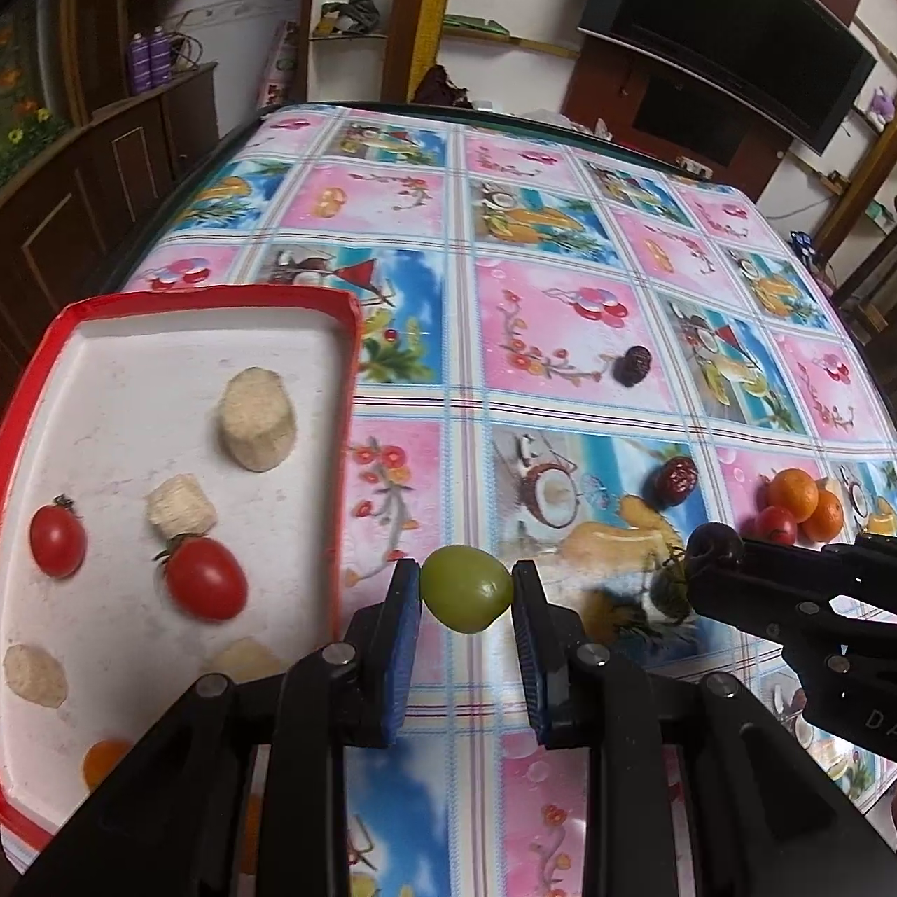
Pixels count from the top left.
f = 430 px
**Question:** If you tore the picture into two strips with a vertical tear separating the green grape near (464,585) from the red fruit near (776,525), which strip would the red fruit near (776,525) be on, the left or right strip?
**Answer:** right

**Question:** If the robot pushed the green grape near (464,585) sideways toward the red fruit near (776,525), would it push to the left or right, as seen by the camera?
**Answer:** right

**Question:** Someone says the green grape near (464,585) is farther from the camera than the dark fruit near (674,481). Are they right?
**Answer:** no

